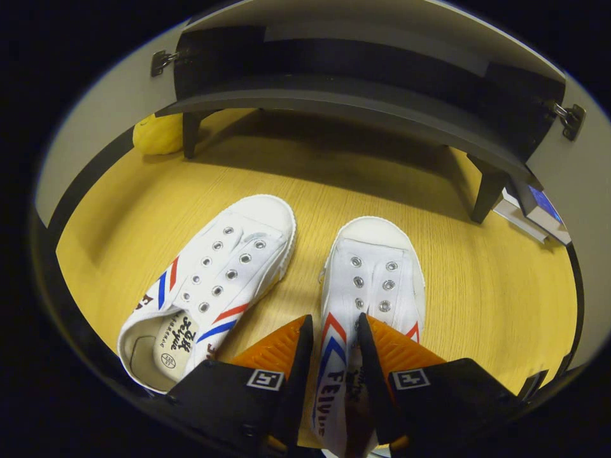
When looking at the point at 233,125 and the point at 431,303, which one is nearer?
the point at 431,303

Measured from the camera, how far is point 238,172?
10.09 inches

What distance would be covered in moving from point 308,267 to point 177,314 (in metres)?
0.13

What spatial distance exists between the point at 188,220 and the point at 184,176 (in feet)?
0.33

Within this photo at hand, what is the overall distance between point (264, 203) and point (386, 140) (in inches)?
10.75

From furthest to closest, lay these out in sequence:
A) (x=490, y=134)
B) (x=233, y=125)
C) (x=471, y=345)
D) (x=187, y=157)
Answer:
(x=233, y=125), (x=187, y=157), (x=490, y=134), (x=471, y=345)

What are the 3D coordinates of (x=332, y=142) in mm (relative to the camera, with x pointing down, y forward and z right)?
(-160, 300, 39)

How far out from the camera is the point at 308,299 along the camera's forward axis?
160mm

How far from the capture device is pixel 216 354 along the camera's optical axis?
129 millimetres

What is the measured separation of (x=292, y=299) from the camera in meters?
0.16

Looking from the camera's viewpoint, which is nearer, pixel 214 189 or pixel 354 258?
pixel 354 258

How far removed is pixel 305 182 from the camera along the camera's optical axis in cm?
24.3

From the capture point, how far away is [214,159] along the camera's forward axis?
276 millimetres

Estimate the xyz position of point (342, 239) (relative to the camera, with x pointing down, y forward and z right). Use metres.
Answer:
(0.010, 0.162, 0.029)

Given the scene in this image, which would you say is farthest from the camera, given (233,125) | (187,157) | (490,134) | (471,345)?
(233,125)

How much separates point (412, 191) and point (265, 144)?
235 mm

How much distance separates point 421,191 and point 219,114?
476 millimetres

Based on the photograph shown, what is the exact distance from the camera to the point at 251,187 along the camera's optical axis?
0.784 ft

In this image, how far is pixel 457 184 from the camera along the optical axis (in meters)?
0.26

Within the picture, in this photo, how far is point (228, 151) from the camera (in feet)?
0.94

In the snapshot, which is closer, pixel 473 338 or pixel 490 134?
pixel 473 338

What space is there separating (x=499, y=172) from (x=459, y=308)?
0.19m

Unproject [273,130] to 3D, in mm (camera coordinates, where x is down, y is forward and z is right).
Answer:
(-201, 323, -64)
